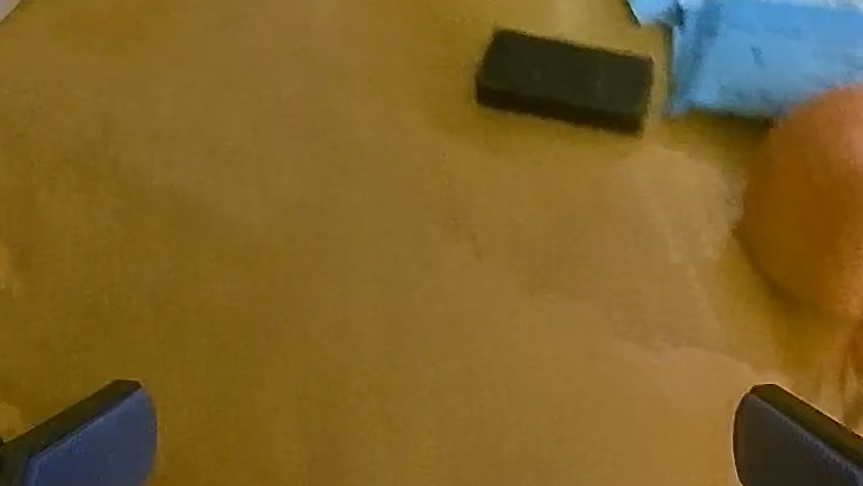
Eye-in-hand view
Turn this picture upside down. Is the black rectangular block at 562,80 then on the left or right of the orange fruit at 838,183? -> right
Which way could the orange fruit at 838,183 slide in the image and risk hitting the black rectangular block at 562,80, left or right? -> left
